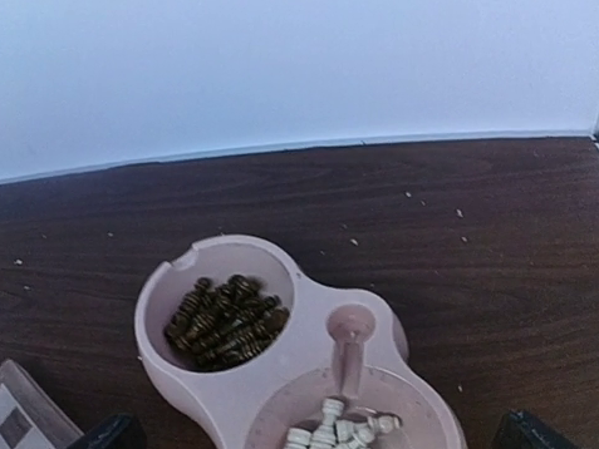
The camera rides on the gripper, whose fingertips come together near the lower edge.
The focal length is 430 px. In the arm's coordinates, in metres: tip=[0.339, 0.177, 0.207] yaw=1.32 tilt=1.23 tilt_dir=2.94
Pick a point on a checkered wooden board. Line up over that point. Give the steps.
Checkered wooden board: pixel (10, 430)
Where the gripper would land: below the picture
Gap right in the picture ~ -0.286 m
Gap up in the picture ~ 0.040 m
Picture right, in the arm's axes = (cos(yaw), sin(yaw)) = (cos(1.32), sin(1.32)) = (0.248, 0.969)
Picture up, in the arm's axes = (-sin(yaw), cos(yaw)) = (-0.969, 0.248)
Move = gap right * picture right + gap up * picture up = -0.286 * (0.248, 0.969) + 0.040 * (-0.969, 0.248) = (-0.110, -0.267) m
New position = tip + move = (0.339, 0.177) + (-0.110, -0.267) = (0.229, -0.090) m
Length of the move = sqrt((-0.110)**2 + (-0.267)**2) = 0.289 m
Already lined up (within 0.02 m)? 0.289 >= 0.02, so no
